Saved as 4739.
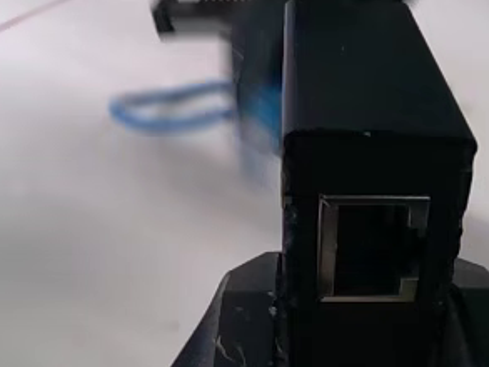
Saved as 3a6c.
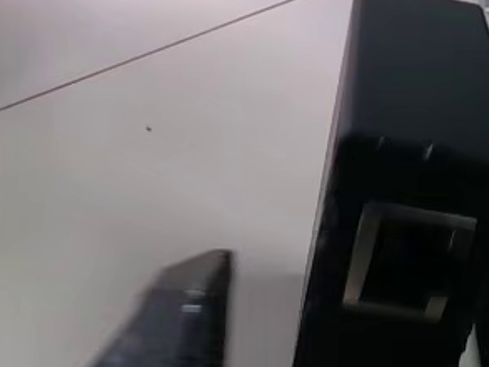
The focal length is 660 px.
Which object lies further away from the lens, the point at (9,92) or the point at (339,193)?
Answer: The point at (9,92) is the more distant one.
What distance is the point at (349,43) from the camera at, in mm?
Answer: Its depth is about 95 millimetres.
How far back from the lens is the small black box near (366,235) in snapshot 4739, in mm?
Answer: Around 73 millimetres.
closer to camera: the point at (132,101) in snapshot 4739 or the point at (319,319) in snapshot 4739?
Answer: The point at (319,319) in snapshot 4739, it seems.
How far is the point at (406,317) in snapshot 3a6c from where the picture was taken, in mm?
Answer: Depth: 78 millimetres.
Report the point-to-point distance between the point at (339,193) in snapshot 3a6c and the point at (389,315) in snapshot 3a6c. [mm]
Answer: They're about 17 millimetres apart.
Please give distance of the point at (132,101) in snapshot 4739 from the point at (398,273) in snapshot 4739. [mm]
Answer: About 273 millimetres, straight-line.
